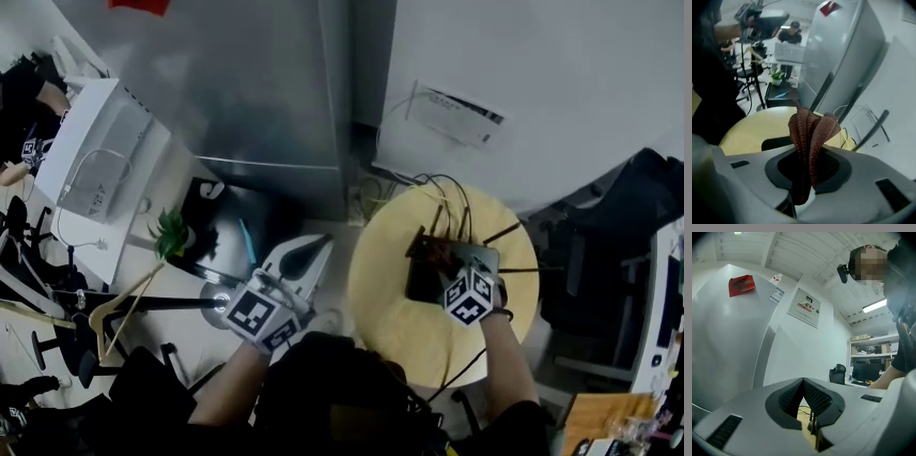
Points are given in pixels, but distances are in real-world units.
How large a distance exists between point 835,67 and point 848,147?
0.42 meters

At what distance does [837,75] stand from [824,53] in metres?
0.18

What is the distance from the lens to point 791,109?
1.023 ft

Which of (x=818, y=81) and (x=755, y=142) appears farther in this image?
(x=818, y=81)

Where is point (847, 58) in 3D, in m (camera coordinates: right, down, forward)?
(0.248, -0.318, 0.274)

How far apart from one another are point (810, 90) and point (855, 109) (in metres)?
0.45

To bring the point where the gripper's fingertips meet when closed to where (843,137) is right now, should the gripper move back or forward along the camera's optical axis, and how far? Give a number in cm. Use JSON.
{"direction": "forward", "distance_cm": 14.9}

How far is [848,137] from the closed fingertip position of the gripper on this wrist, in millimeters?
274

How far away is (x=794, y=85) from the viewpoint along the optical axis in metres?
0.89

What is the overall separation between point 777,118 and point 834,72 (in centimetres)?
40.0

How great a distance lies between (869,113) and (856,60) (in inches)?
15.16

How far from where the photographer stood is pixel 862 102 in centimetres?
40.1

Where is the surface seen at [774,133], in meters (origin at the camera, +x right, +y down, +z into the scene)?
(-0.103, 0.076, 0.220)

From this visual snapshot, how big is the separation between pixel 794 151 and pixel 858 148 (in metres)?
0.13

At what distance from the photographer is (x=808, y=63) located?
55.1 cm

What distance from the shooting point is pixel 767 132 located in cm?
21.6

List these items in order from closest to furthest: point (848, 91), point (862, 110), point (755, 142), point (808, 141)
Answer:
point (808, 141), point (755, 142), point (862, 110), point (848, 91)

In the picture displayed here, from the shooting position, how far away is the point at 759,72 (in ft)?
4.00

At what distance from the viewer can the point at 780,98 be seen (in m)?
0.67

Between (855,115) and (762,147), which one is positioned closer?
(762,147)

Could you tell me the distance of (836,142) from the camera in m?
0.24

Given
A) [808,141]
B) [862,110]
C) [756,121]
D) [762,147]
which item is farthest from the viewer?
[862,110]

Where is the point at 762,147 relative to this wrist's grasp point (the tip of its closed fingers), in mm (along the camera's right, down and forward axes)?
(-108, 40, 38)

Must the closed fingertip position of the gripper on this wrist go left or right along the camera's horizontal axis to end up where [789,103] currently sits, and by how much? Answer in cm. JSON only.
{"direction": "left", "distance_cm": 16.3}

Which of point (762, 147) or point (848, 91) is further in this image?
point (848, 91)

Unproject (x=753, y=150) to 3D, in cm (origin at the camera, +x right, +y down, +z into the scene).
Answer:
(-15.9, 12.0, 16.3)

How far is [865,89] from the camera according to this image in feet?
1.20
